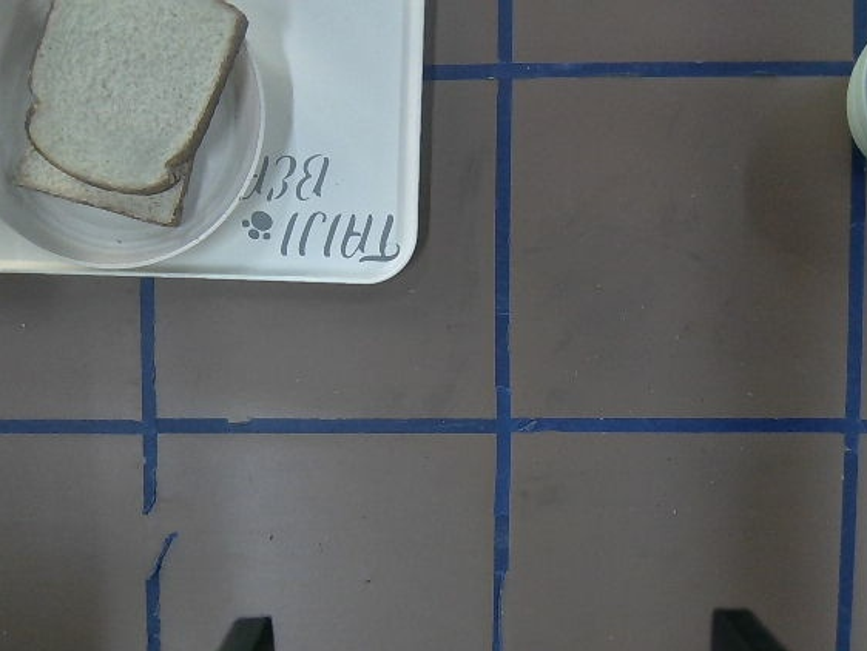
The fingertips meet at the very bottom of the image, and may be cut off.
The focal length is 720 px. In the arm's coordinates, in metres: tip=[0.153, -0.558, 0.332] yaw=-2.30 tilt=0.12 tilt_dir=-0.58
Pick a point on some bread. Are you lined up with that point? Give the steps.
Bread: at (128, 73)
Spot straight below the gripper: (464, 457)
Offset right in the image ≈ -0.200 m
Offset up in the image ≈ 0.248 m
Image right, in the arm's axes = (cos(yaw), sin(yaw)) = (cos(-2.30), sin(-2.30)) = (-0.666, -0.746)
Image up, in the arm's axes = (-sin(yaw), cos(yaw)) = (0.746, -0.666)
Move = offset right × image right + offset up × image up = -0.200 × (-0.666, -0.746) + 0.248 × (0.746, -0.666) = (0.318, -0.016) m
New position = tip + move = (0.153, -0.558) + (0.318, -0.016) = (0.471, -0.574) m
Length of the move = √(0.318² + (-0.016)²) = 0.318 m
Lined up (within 0.02 m)? 0.318 ≥ 0.02, so no
